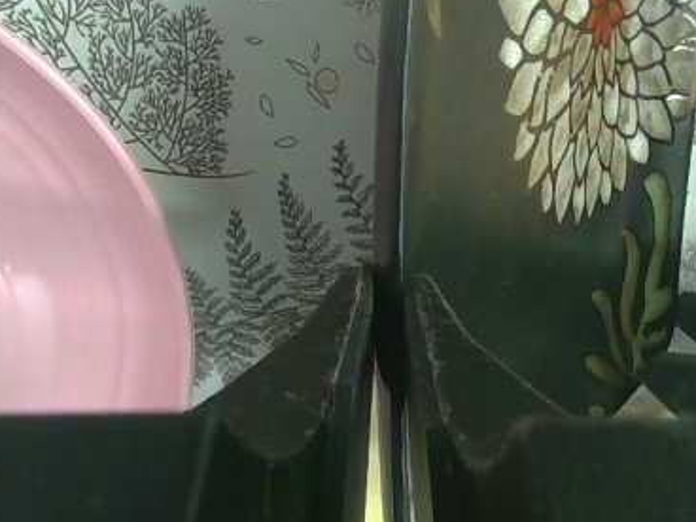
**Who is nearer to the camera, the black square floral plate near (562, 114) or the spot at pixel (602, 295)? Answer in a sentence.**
The nearer to the camera, of the black square floral plate near (562, 114) and the spot at pixel (602, 295), is the black square floral plate near (562, 114).

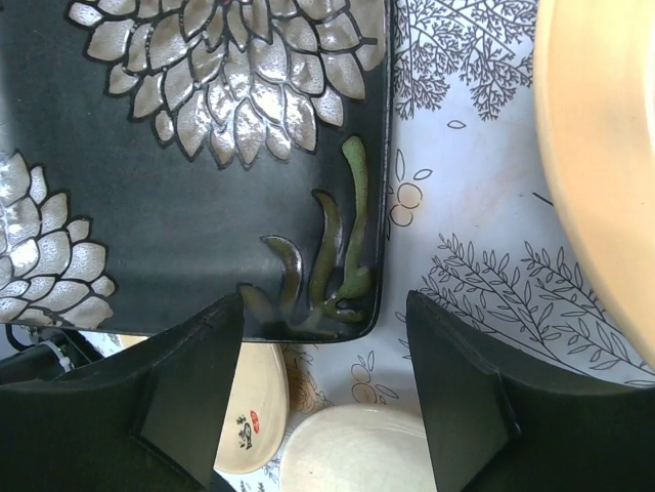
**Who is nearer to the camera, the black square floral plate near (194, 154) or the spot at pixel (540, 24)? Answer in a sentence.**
The nearer to the camera, of the black square floral plate near (194, 154) and the spot at pixel (540, 24), is the spot at pixel (540, 24).

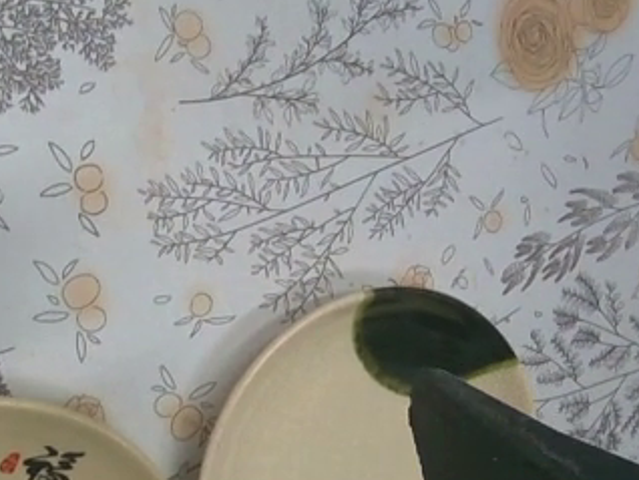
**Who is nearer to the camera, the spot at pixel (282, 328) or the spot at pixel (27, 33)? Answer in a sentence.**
The nearer to the camera, of the spot at pixel (282, 328) and the spot at pixel (27, 33), is the spot at pixel (27, 33).

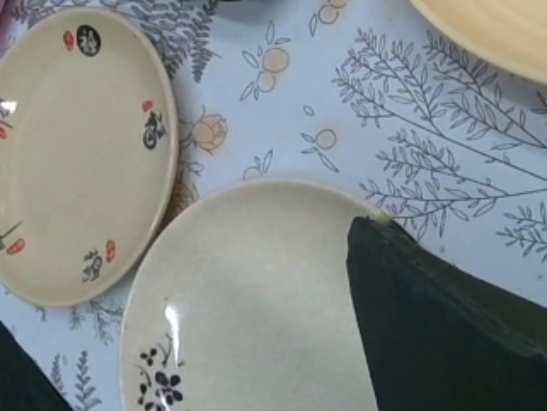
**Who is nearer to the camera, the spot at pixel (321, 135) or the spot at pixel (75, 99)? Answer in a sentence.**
The nearer to the camera, of the spot at pixel (321, 135) and the spot at pixel (75, 99), is the spot at pixel (321, 135).

